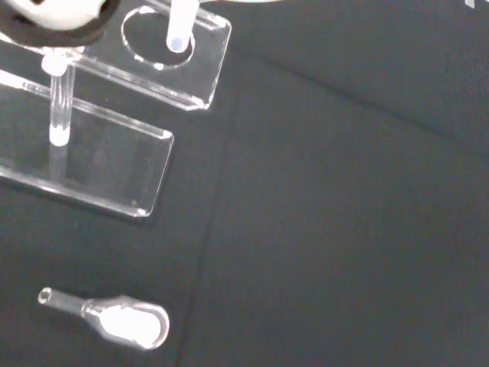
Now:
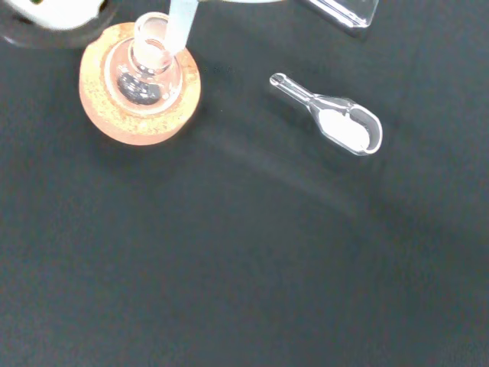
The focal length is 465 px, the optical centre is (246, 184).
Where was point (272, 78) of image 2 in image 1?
[40, 295]
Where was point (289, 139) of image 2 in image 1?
[67, 353]
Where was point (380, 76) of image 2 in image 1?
[169, 257]
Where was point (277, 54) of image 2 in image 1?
[49, 265]
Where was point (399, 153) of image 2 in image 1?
[197, 332]
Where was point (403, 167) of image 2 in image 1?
[203, 347]
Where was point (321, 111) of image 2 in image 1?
[99, 314]
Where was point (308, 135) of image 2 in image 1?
[89, 342]
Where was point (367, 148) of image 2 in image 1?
[154, 342]
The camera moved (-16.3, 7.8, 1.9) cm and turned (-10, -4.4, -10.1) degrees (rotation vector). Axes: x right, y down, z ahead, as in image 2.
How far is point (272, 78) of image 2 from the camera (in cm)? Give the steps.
Same point in image 1: (40, 295)
Lens distortion: small
Corrected for the turn = (40, 295) rotated by (10, 4.4, 10.1) degrees = (76, 178)
Shift in x = 76 - 272 = -196 px
Pixels from centre = 76 - 246 = -170 px
Depth = (focal length · move right - pixels from centre · move ahead) / shift = (465 · (-16.3) - (-170) · 1.9) / (-196) = (-7579.5 - (-323)) / (-196) = -7256.5 / (-196) = 37.0 cm
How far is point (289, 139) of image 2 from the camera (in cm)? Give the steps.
Same point in image 1: (67, 353)
Lens distortion: small
Corrected for the turn = (67, 353) rotated by (10, 4.4, 10.1) degrees = (95, 235)
Shift in x = 95 - 289 = -194 px
Pixels from centre = 95 - 246 = -151 px
Depth = (focal length · move right - pixels from centre · move ahead) / shift = (465 · (-16.3) - (-151) · 1.9) / (-194) = (-7579.5 - (-286.9)) / (-194) = -7292.6 / (-194) = 37.6 cm
